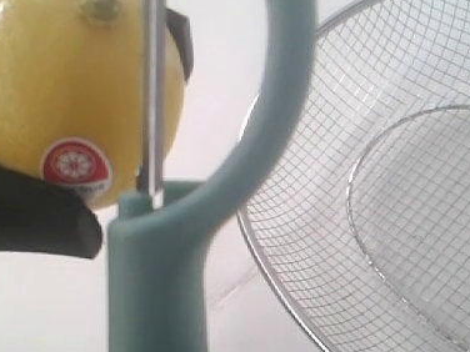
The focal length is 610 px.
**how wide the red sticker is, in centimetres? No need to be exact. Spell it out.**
Two centimetres

